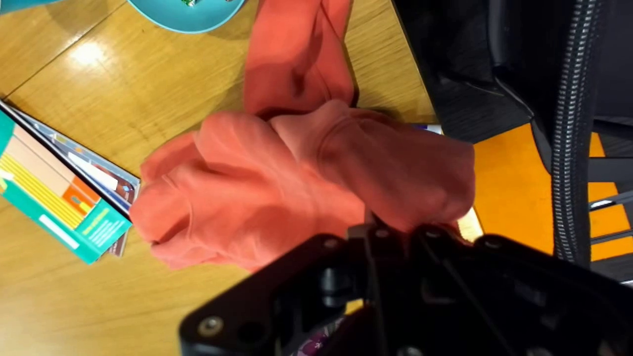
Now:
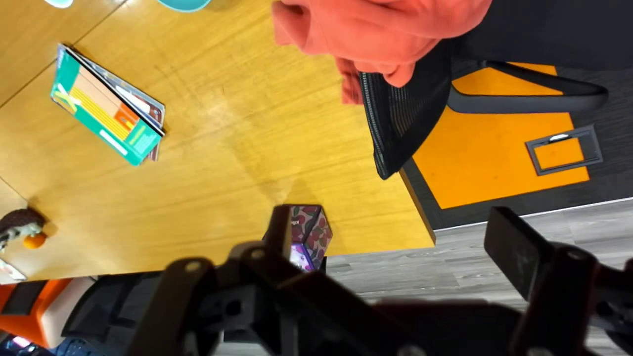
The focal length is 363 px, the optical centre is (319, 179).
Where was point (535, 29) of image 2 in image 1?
out of view
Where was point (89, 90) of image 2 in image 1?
[27, 160]
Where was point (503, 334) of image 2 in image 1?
on the gripper
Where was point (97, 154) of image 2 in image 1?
[34, 247]
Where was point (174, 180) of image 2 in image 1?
[145, 282]
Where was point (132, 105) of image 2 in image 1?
[90, 179]
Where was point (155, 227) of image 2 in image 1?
[112, 344]
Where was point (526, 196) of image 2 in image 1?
hidden
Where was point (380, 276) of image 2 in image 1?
out of view
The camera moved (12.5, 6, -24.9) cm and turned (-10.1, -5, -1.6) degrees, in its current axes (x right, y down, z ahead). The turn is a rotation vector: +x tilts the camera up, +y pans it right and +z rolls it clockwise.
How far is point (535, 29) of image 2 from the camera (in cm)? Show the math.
In image 1: out of view, so can't triangulate
Depth ~ 72.1 cm
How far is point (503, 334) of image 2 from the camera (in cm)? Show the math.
In image 1: it moves with the camera, so can't triangulate
Depth ~ 8.4 cm
